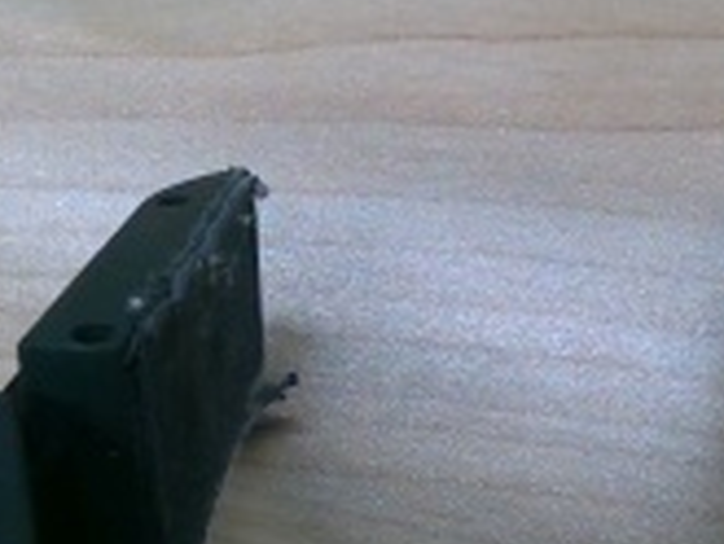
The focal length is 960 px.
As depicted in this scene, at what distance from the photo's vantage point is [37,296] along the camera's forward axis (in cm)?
11.5

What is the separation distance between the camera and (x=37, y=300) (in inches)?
4.53

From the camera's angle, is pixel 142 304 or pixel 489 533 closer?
pixel 142 304

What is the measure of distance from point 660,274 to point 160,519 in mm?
66

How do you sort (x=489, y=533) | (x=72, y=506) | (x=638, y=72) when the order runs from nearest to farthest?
(x=72, y=506), (x=489, y=533), (x=638, y=72)

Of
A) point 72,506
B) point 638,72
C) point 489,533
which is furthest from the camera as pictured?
point 638,72

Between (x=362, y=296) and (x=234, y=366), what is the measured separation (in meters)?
0.03

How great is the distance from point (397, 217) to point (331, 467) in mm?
31

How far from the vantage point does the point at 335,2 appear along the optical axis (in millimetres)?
131

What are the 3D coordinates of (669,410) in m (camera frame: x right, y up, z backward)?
(0.034, -0.015, -0.103)

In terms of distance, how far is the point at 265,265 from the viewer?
0.12m

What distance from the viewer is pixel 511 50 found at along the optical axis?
12.5 cm

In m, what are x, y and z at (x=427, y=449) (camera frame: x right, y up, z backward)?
(0.007, -0.019, -0.104)

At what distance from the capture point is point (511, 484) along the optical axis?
3.99 inches

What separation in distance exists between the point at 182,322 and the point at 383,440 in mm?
38

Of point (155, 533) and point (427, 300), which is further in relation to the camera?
point (427, 300)

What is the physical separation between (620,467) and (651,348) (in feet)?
0.05

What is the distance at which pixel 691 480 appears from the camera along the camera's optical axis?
0.10 m

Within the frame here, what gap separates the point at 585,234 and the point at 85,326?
0.213ft

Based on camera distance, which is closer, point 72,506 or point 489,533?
point 72,506

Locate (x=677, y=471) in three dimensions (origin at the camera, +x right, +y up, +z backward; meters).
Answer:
(0.034, -0.021, -0.100)

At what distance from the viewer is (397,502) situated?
0.334ft

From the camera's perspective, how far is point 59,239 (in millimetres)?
118
